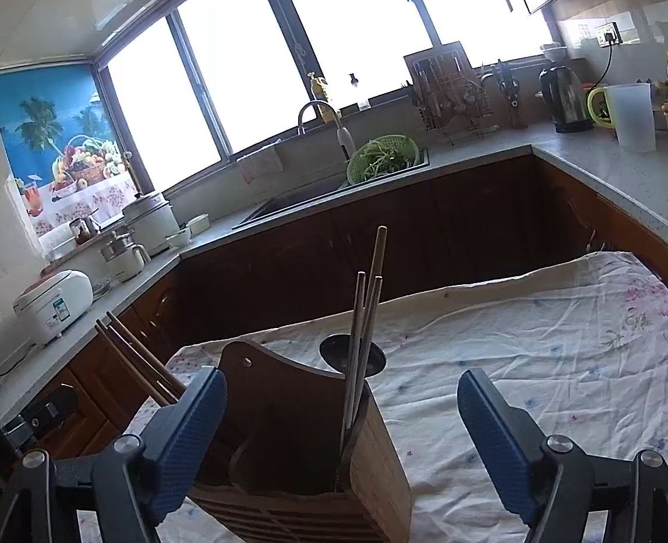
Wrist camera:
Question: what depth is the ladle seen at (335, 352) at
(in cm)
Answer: approximately 18.0 centimetres

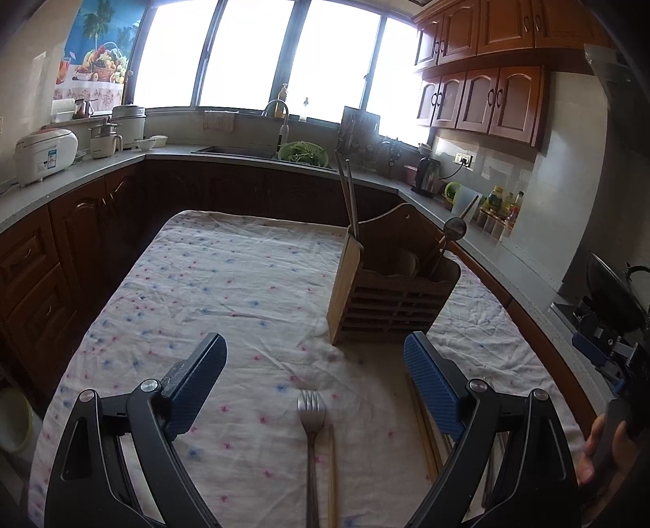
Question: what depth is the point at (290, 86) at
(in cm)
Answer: approximately 155.1 centimetres

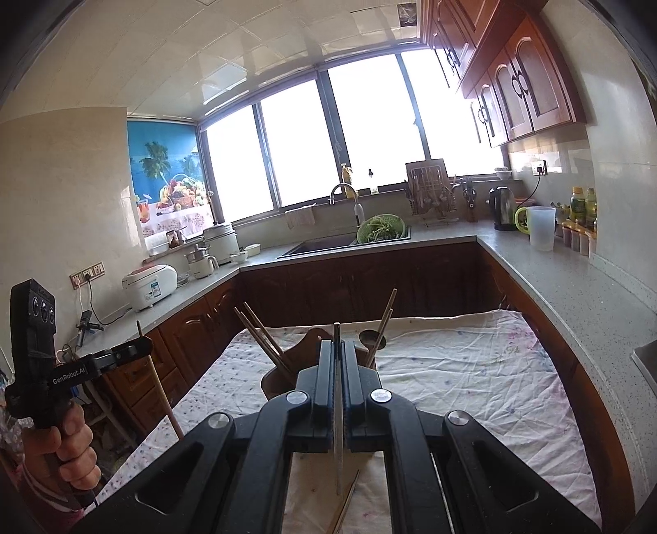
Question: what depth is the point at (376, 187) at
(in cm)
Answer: approximately 177.3 centimetres

